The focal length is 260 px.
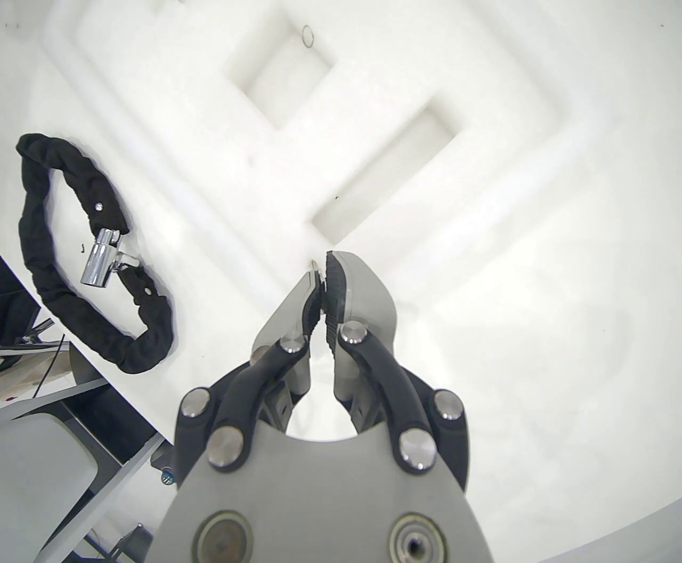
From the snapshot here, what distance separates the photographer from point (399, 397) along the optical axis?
0.220 feet

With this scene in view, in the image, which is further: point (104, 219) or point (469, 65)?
point (104, 219)

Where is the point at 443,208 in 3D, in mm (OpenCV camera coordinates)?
(65, -37, 148)

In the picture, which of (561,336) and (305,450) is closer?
(305,450)

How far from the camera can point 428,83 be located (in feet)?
0.416

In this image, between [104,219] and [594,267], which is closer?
[594,267]

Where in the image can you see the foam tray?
[480,213]

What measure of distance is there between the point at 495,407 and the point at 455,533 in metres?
0.197

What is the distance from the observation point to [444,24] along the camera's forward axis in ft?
0.381

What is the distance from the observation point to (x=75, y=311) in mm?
249

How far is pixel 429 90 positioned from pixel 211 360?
0.281 meters

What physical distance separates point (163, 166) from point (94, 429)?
2.238 ft

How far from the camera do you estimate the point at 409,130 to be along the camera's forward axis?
0.462 ft

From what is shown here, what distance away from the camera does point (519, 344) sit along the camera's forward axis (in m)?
0.182

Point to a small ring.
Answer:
(307, 35)

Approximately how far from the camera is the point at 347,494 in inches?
2.02

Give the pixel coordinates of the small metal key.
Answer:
(315, 263)

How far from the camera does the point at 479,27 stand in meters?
0.113

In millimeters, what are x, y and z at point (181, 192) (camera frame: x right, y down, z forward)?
(-101, -53, 168)

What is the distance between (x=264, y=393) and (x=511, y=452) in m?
0.255
